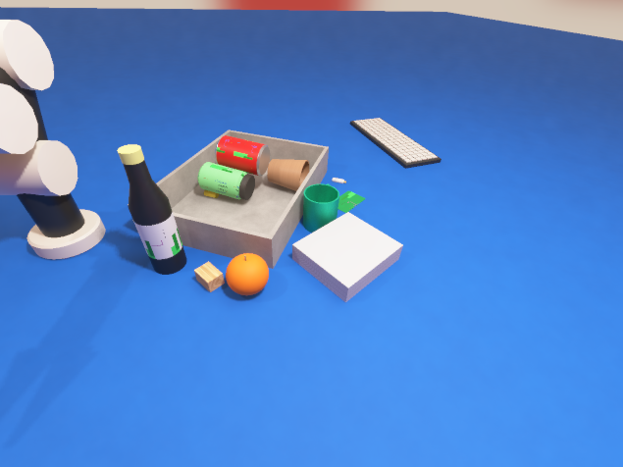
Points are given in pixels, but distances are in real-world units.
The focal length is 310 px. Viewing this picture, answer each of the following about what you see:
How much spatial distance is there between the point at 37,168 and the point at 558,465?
819mm

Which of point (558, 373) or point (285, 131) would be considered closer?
point (558, 373)

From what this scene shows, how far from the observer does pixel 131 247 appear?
0.616 metres

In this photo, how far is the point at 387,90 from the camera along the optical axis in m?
1.527

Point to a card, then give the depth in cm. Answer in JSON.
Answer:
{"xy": [349, 201], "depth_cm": 77.1}

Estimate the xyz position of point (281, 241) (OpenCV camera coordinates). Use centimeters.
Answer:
(-5.9, 1.6, 59.9)

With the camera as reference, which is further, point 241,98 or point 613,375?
point 241,98

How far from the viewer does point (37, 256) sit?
587mm

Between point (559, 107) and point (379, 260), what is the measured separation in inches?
58.77

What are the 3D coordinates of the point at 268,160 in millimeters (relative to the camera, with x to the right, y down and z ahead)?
(-104, -178, 751)

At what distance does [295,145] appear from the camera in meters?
0.851

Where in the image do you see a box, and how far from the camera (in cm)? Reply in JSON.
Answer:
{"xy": [346, 254], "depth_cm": 56.9}

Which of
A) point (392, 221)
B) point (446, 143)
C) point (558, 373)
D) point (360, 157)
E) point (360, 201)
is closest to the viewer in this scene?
point (558, 373)

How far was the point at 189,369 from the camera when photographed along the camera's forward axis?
43.5 cm

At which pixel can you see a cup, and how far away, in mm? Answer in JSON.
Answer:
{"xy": [287, 173], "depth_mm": 741}

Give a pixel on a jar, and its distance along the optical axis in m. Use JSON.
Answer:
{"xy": [226, 181], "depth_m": 0.695}

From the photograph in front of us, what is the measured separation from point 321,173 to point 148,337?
542 mm

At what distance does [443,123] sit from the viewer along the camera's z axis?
121.8 centimetres

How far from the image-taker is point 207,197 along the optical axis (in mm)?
754

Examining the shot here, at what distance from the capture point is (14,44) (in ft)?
1.442

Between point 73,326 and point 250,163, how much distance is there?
0.441m
